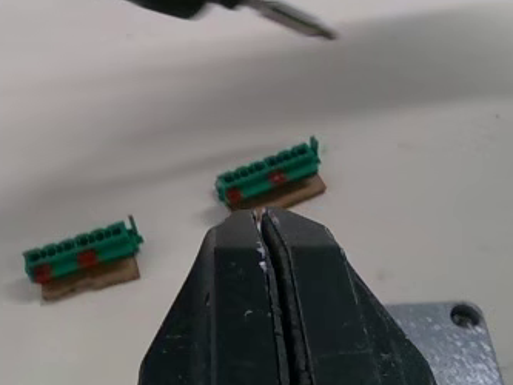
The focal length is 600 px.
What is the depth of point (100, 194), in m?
0.280
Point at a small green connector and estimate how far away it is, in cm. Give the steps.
Pixel: (116, 242)
Edges: (27, 271), (138, 233)
Size in the image = √((138 − 27)² + (271 − 233)²) = 117 px
Actual size ≈ 4.6 cm
Distance = focal length × actual size ÷ size in the image = 600 × 4.6 ÷ 117 = 23.6 cm
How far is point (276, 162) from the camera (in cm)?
25.9
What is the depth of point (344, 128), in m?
0.289
